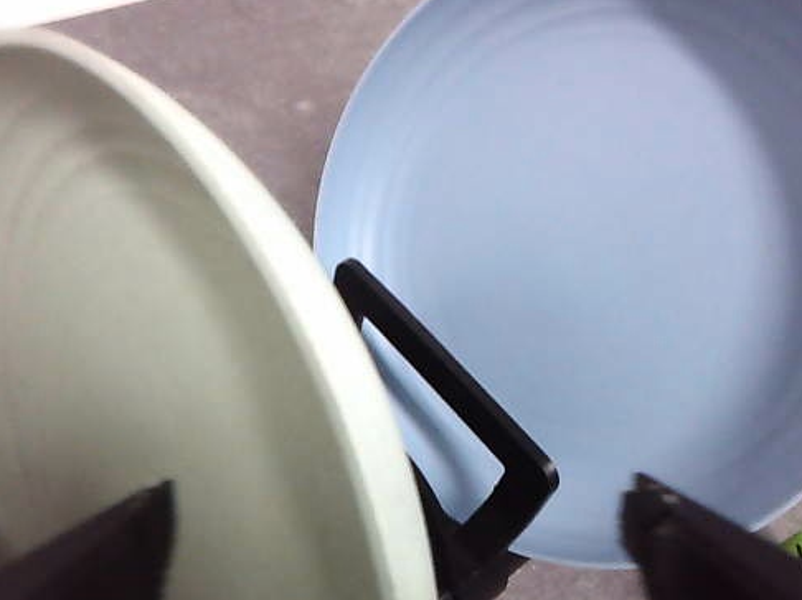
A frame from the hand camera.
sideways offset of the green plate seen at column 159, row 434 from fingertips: Left by 5.4 cm
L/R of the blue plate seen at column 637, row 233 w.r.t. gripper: Right
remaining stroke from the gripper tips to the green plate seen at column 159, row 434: 3.5 cm
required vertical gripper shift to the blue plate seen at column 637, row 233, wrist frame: Up by 2.0 cm
